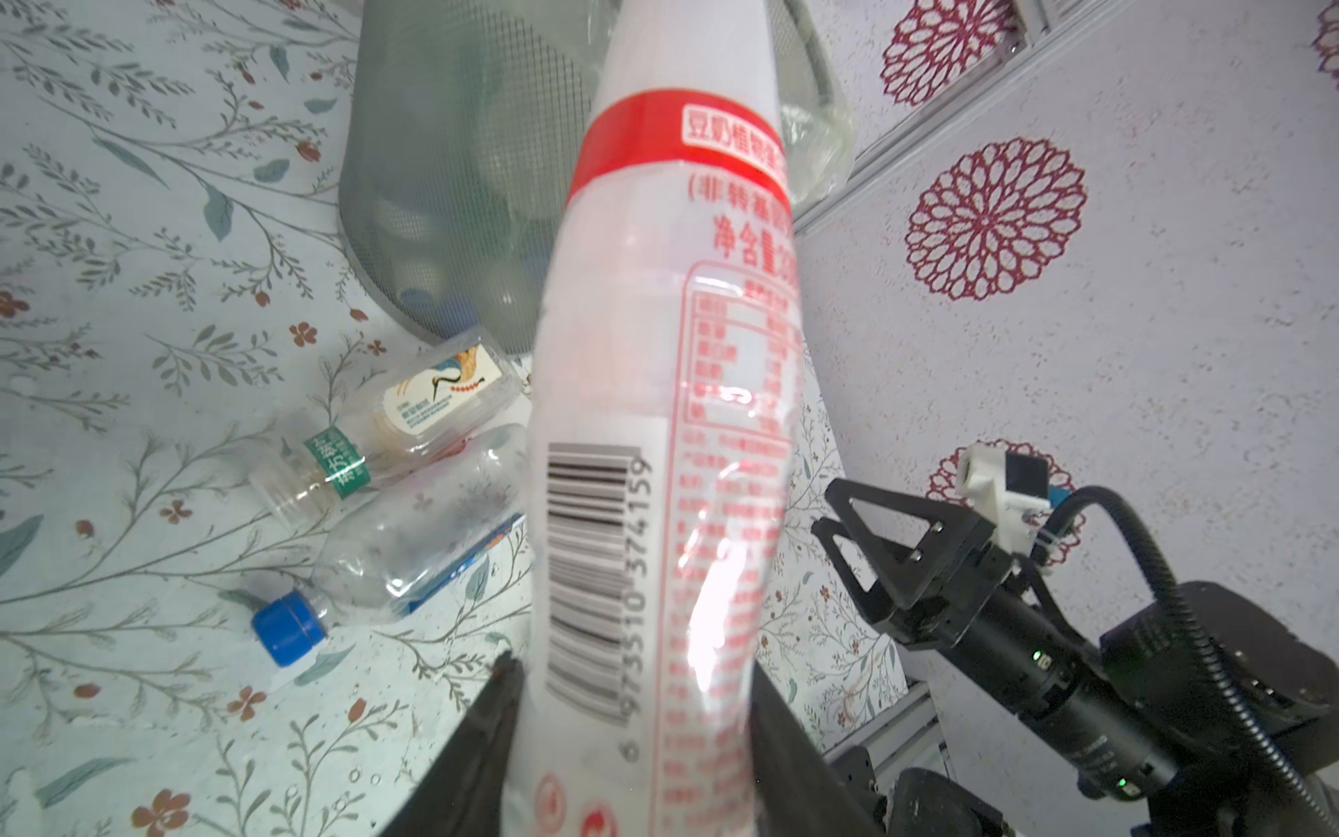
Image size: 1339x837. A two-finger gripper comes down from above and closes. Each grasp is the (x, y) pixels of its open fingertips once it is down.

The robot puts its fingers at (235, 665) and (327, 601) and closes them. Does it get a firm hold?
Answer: Yes

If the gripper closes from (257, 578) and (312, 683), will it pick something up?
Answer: Yes

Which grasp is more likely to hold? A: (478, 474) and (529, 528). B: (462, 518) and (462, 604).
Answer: B

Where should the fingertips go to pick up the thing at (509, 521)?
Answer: [[459, 533], [482, 573]]

